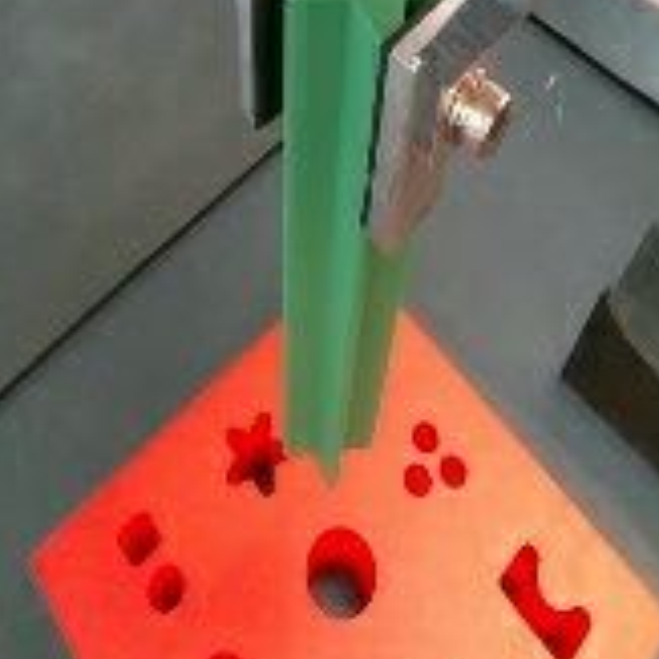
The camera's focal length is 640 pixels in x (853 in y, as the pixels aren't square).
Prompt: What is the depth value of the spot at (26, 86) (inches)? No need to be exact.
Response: About 16 inches.

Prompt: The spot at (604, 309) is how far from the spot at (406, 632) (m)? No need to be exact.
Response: The distance is about 0.19 metres.

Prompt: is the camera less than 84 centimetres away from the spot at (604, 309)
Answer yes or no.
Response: yes

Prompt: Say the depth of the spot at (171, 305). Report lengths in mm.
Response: Looks like 448 millimetres.

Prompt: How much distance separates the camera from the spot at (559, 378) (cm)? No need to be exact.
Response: Maybe 44 centimetres.

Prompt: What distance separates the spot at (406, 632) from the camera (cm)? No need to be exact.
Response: Roughly 32 centimetres.

